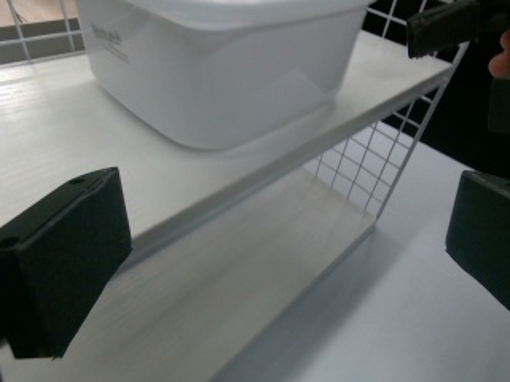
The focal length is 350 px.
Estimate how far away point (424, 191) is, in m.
0.480
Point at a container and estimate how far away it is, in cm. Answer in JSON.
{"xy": [222, 64], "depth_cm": 12.8}
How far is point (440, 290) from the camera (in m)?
0.361
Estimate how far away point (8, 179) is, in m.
0.130
